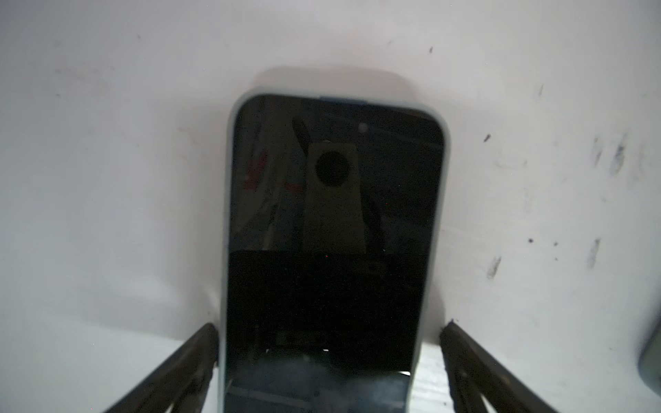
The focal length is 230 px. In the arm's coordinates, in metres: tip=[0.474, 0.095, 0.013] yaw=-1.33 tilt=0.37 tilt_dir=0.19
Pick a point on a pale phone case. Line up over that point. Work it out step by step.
Pale phone case: pixel (229, 214)
Going straight down, the gripper lands at: (327, 335)
Offset right in the picture ≈ -0.034 m
Offset up in the picture ≈ 0.047 m
Picture right, in the arm's axes = (cos(yaw), sin(yaw)) = (cos(-1.33), sin(-1.33)) = (0.238, -0.971)
Picture up, in the arm's axes = (-sin(yaw), cos(yaw)) = (0.971, 0.238)
Move = offset right * picture right + offset up * picture up = -0.034 * (0.238, -0.971) + 0.047 * (0.971, 0.238) = (0.038, 0.044) m
New position = tip + move = (0.474, 0.095) + (0.038, 0.044) = (0.512, 0.139) m
Distance to move = sqrt(0.038^2 + 0.044^2) = 0.058 m
Lined up before the move (within 0.02 m)? 0.058 >= 0.02, so no
